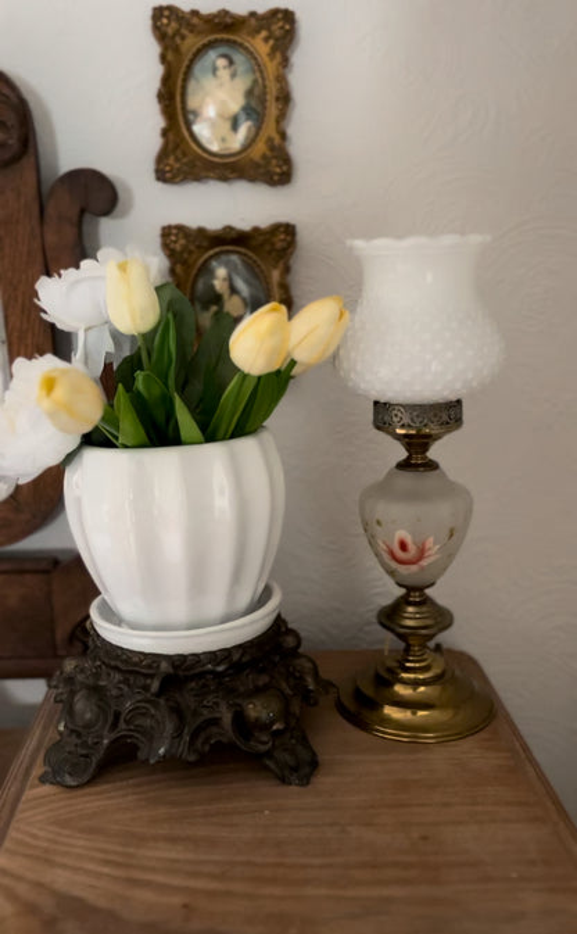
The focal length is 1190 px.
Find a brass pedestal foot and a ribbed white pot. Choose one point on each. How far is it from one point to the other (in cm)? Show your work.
Brass pedestal foot: at (415, 683), depth ≈ 93.8 cm
Ribbed white pot: at (178, 528), depth ≈ 80.6 cm
Gap in the image plane ≈ 21.7 cm
Depth gap = 93.8 - 80.6 = 13.2 cm
Distance = √(gap in the image plane² + depth gap²) = √(21.7² + 13.2²) = 25.4 cm
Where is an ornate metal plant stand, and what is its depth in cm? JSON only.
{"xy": [185, 707], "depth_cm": 83.5}
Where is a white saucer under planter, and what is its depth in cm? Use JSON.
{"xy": [189, 636], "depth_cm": 83.2}
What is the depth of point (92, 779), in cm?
85.1
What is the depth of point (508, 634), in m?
1.107
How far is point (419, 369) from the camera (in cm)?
84.3
